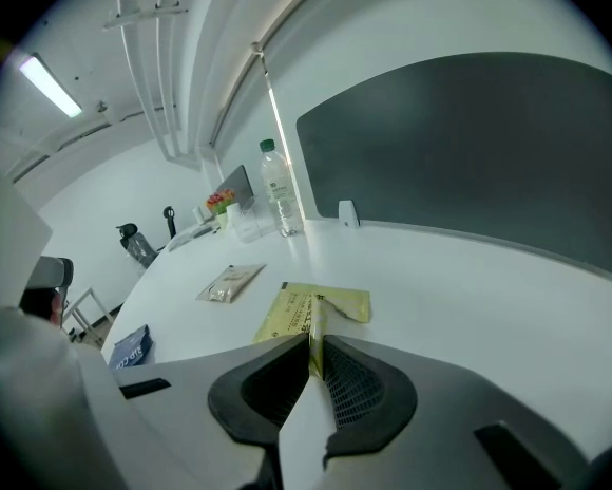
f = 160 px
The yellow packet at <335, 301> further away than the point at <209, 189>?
no

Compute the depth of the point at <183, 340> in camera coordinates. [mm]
151 millimeters

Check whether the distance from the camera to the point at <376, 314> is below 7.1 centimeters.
no

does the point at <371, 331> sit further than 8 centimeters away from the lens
yes

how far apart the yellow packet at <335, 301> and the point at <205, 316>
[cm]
17.5 centimeters

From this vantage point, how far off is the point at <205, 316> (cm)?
18.7 centimeters

